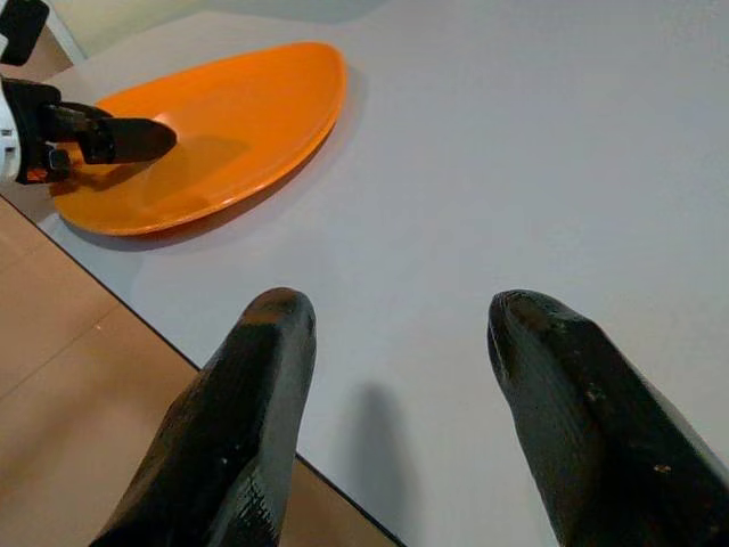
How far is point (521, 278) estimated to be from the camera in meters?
0.179

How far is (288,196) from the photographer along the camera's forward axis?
10.05 inches

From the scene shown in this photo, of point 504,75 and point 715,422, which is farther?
point 504,75

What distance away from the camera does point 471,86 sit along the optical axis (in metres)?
0.286

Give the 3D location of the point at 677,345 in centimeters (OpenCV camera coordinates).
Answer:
(10.1, 2.5, 14.5)

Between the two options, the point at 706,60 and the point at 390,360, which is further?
the point at 706,60

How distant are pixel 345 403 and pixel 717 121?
21.3 cm

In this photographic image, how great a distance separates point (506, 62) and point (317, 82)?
0.428 ft

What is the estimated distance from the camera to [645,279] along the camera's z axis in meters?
0.163

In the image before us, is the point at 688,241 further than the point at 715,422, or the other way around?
the point at 688,241

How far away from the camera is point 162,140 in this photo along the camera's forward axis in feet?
1.055

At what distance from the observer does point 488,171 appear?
225 millimetres

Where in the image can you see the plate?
[216, 124]

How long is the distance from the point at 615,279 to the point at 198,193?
0.767 ft

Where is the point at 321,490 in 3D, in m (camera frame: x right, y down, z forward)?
(-0.013, 0.072, 0.147)

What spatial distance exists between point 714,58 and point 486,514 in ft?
0.875

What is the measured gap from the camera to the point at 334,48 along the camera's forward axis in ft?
1.122

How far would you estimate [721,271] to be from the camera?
0.158 meters
